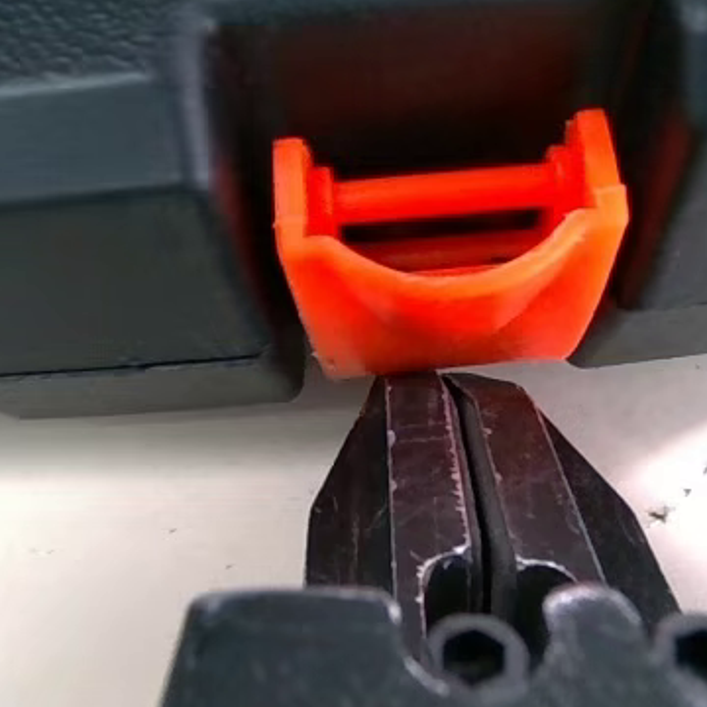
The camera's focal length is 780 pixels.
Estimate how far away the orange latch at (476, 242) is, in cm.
5.9
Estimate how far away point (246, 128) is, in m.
0.062
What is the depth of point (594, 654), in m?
0.049
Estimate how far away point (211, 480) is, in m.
0.106
